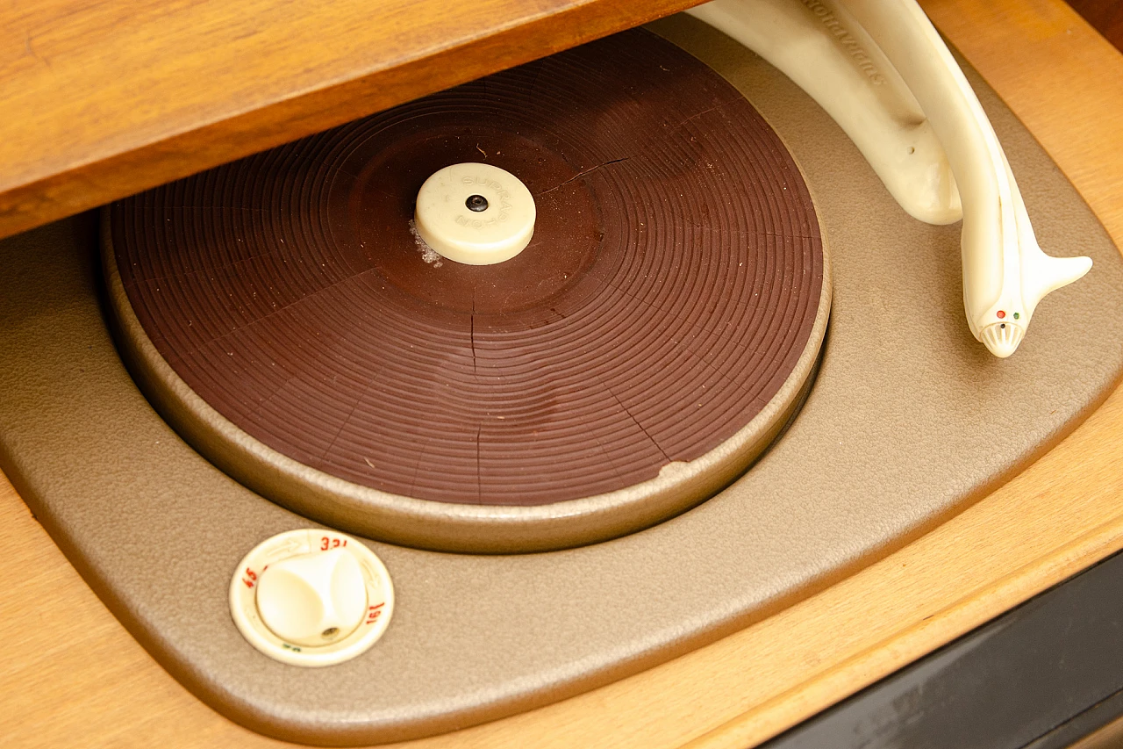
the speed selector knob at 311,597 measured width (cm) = 4.6
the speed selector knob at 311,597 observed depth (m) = 0.424
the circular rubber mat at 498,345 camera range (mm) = 483
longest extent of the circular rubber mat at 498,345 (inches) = 8.7
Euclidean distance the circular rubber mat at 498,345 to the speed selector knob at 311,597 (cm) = 10.4
